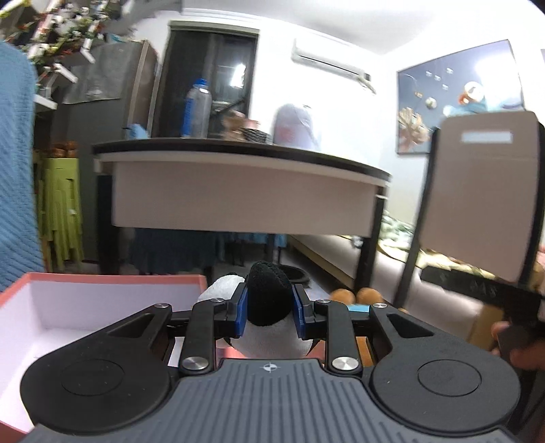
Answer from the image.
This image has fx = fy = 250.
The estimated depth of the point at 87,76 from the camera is 1.3 m.
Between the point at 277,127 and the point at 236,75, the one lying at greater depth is the point at 236,75.
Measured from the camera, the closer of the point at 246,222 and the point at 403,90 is the point at 246,222.
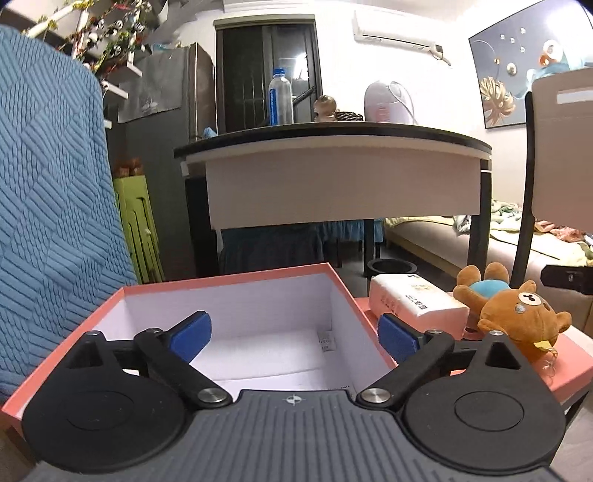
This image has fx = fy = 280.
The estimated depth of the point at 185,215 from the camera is 1.7 m.
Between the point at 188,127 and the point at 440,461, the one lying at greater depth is the point at 188,127.
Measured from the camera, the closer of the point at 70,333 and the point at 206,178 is the point at 70,333.
